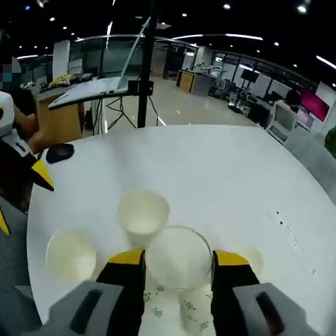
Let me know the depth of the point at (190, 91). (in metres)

Approximately 4.025 metres.

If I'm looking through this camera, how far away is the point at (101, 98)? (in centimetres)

The camera is 37.7 centimetres from the point at (101, 98).

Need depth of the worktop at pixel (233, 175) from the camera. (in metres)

Roughly 0.410 metres.

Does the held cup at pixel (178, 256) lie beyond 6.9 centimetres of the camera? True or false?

True.

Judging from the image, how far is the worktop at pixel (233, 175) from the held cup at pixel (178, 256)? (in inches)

About 14.7 inches.

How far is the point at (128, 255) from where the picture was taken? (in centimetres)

The depth is 8.9 centimetres.

